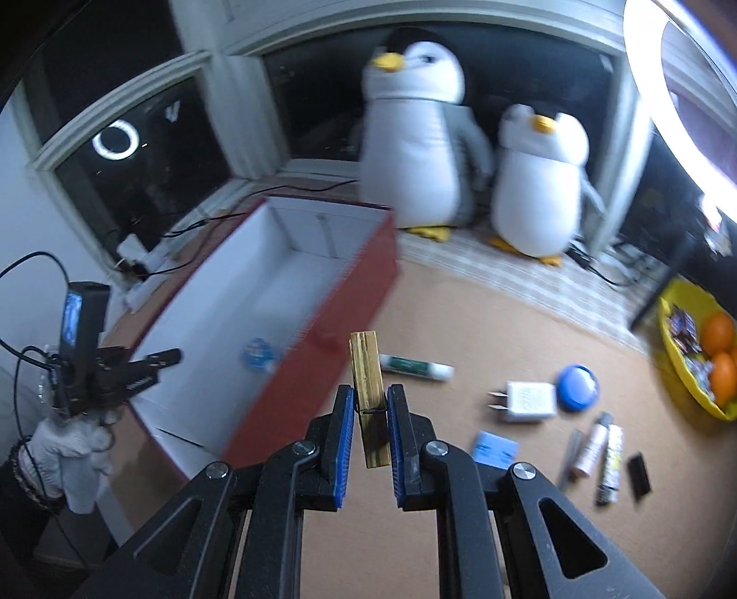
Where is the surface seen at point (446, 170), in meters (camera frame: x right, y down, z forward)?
(0.099, -0.192, 0.323)

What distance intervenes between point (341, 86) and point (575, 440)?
2.122 feet

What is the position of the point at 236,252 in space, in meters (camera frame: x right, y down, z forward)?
(-0.175, -0.087, 0.338)

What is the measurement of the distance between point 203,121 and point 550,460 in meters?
0.85

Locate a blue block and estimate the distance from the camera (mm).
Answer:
(495, 449), 222 mm

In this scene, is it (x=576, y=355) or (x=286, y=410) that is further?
(x=576, y=355)

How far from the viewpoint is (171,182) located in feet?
1.55

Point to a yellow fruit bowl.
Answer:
(691, 383)

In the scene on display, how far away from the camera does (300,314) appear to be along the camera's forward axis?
354 mm

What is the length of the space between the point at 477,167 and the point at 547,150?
0.341ft

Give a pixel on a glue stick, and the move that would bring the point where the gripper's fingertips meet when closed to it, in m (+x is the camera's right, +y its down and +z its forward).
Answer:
(417, 367), offset (0.046, 0.012, 0.146)

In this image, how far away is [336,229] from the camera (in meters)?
0.35

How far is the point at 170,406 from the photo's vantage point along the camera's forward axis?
298mm

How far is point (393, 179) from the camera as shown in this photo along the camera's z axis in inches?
13.67

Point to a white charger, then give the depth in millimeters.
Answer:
[527, 401], 228 millimeters

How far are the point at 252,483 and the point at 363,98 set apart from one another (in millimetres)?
566

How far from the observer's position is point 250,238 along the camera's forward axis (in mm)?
352

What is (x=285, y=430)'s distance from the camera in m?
0.22

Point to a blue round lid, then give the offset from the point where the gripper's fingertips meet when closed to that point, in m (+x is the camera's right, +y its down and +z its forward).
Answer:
[578, 387], offset (0.215, 0.035, 0.102)

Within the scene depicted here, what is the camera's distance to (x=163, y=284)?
45.1cm

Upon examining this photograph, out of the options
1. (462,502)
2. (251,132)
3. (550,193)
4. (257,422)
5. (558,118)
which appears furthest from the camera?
(251,132)

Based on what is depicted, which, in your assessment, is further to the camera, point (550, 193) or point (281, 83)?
point (281, 83)
